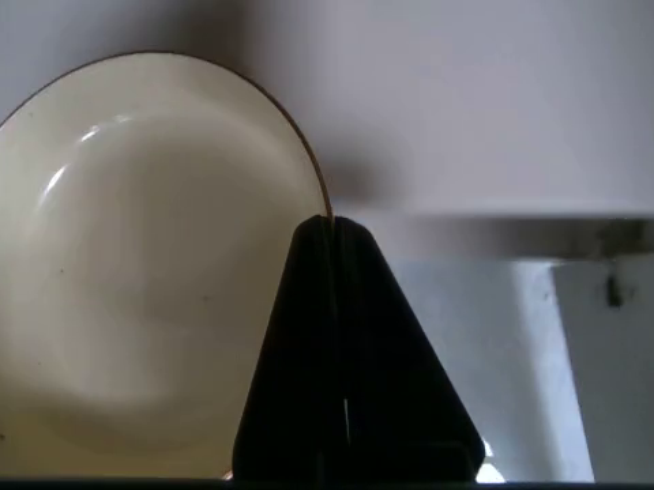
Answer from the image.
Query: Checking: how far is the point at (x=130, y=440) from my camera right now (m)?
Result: approx. 0.160 meters
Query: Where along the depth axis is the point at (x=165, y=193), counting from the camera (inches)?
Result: approx. 6.6 inches
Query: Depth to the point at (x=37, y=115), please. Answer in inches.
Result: approx. 6.3 inches
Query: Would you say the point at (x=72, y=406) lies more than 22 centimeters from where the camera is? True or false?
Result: false
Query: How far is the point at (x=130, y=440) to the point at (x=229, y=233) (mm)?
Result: approx. 85 millimeters
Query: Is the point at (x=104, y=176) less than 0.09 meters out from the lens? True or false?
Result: false
